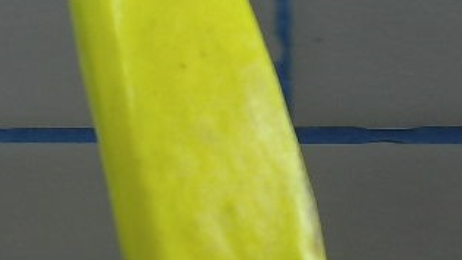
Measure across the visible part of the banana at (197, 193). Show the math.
Physical size ≈ 3.6 cm
Edge pixels: (113, 209), (305, 173)
Size in the image = √((305 − 113)² + (209 − 173)²) = 195 px
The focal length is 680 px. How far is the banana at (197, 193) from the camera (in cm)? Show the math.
Depth = focal length × physical size / size in the image = 680 × 3.6 / 195 = 12.6 cm
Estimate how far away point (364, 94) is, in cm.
39.8
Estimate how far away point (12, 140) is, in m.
0.465
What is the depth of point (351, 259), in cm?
39.2
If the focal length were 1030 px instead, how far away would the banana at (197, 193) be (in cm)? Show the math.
Depth = focal length × physical size / size in the image = 1030 × 3.6 / 195 = 19.0 cm
